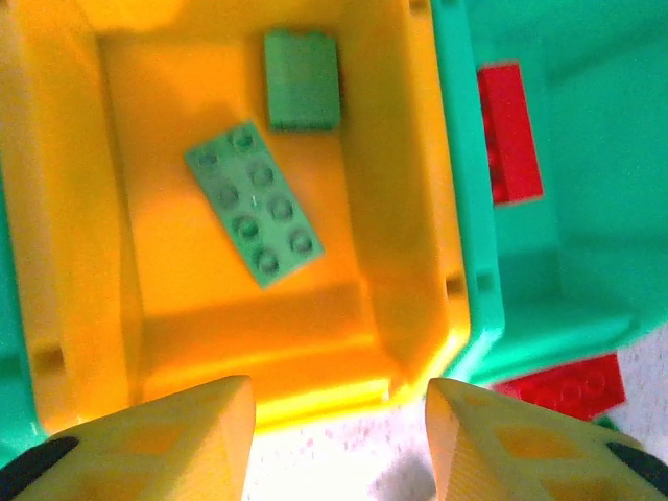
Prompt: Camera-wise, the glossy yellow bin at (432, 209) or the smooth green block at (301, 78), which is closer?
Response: glossy yellow bin

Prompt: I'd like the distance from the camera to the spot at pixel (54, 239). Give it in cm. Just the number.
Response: 10.1

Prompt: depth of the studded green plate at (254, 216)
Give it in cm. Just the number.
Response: 16.5

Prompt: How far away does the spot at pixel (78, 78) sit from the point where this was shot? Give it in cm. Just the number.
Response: 13.3

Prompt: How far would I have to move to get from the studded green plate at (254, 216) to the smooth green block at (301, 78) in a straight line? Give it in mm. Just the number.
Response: 63

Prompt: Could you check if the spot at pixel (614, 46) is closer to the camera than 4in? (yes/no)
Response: No.

